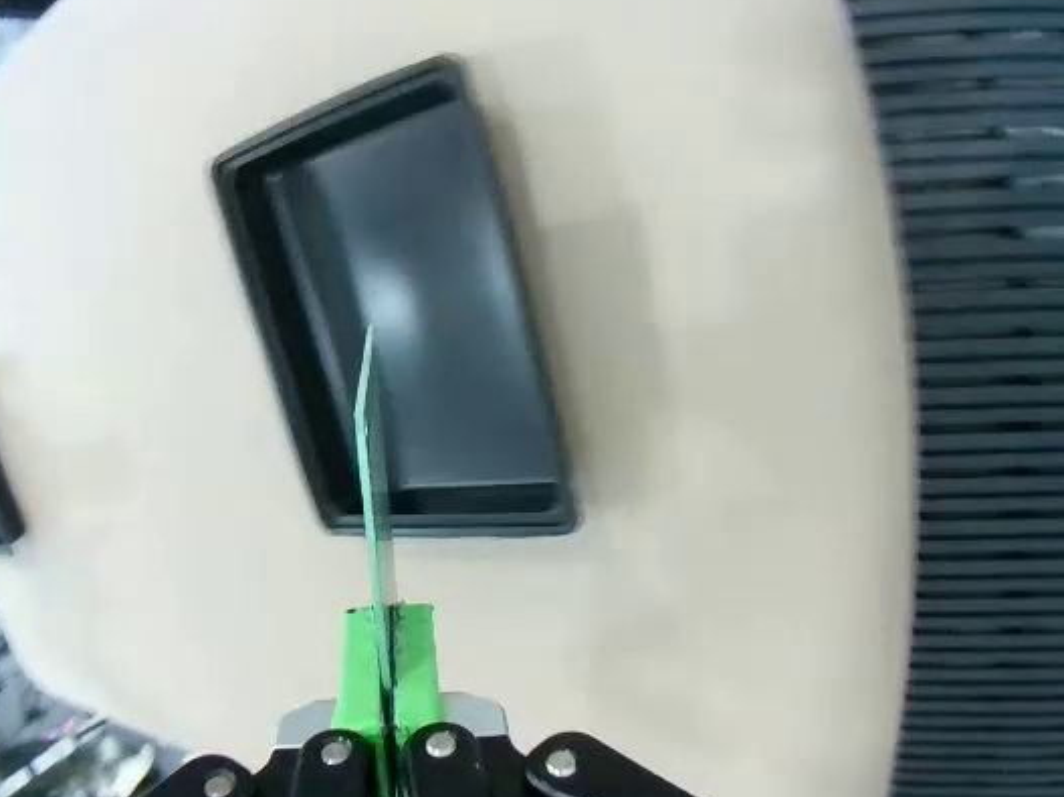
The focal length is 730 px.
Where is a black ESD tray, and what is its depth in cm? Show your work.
Location: (362, 208)
Opposite edges: (332, 101), (460, 533)
Apparent size = √((460 − 332)² + (533 − 101)²) = 451 px
Physical size ≈ 18.9 cm
Distance from the camera = focal length × physical size ÷ apparent size = 730 × 18.9 ÷ 451 = 30.6 cm
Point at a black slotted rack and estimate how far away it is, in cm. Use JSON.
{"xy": [964, 47], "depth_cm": 15.4}
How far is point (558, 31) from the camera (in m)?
0.238
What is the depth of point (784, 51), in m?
0.201
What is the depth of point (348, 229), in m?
0.316
